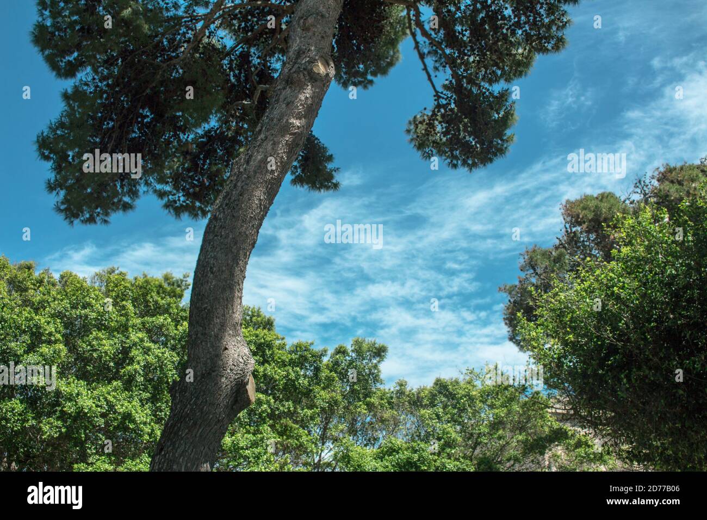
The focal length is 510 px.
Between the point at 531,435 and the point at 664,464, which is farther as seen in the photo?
the point at 531,435

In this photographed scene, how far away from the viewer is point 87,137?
339 inches

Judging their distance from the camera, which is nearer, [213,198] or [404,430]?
[213,198]

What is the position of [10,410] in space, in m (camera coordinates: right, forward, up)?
(-9.24, 13.65, -4.07)

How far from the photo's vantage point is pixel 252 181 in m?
5.61

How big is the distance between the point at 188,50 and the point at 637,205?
19.3 metres

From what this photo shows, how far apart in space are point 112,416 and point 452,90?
12998 mm

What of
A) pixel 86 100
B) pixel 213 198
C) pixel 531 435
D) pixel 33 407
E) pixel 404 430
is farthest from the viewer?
pixel 404 430

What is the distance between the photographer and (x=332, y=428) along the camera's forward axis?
21.2m

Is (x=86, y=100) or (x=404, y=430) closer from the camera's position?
(x=86, y=100)

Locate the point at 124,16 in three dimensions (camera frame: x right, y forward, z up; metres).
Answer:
(-3.76, 8.32, 4.00)

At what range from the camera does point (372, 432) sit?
22969 millimetres

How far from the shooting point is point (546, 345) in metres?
12.2

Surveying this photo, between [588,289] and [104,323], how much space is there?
1468 cm

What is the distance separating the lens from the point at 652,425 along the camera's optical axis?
385 inches

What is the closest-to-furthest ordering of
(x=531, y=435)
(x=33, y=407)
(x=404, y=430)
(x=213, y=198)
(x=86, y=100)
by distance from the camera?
(x=86, y=100), (x=213, y=198), (x=33, y=407), (x=531, y=435), (x=404, y=430)

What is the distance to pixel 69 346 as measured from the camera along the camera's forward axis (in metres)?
16.2

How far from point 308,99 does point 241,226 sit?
6.34ft

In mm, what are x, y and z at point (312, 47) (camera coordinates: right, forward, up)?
(-535, 6602, 2769)

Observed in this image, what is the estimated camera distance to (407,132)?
42.1 feet

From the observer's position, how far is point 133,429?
589 inches

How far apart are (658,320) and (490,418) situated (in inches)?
394
